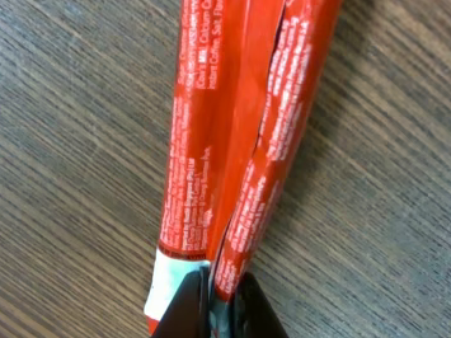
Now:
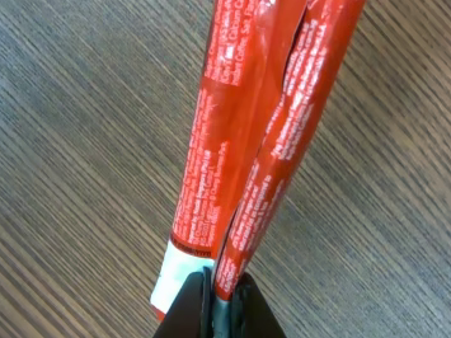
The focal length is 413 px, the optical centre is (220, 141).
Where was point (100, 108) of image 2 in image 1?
[8, 52]
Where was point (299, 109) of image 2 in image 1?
moved
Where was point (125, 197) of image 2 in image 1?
[82, 189]
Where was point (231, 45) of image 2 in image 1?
moved
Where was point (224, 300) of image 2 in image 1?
on the gripper
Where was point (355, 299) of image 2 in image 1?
out of view
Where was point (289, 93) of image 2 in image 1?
moved
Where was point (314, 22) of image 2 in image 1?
moved
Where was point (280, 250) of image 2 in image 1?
[345, 247]
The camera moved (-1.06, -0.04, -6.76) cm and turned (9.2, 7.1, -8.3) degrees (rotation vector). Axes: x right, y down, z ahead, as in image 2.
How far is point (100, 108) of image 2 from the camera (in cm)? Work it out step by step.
In image 1: (8, 52)
Lens distortion: small
Without the rotation = (8, 52) rotated by (-9.2, -7.1, 8.3) degrees = (-43, 81)
Parallax in x = -43 - 100 = -143 px
Pixels from centre = -43 - 220 = -263 px
Depth = (focal length · move right - pixels from centre · move ahead) / parallax = (413 · (-1.06) - (-263) · (-6.76)) / (-143) = (-437.78 - 1777.88) / (-143) = -2215.66 / (-143) = 15.5 cm
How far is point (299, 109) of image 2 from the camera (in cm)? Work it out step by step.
In image 1: it moved, so can't triangulate
Estimated depth ≈ 7.3 cm
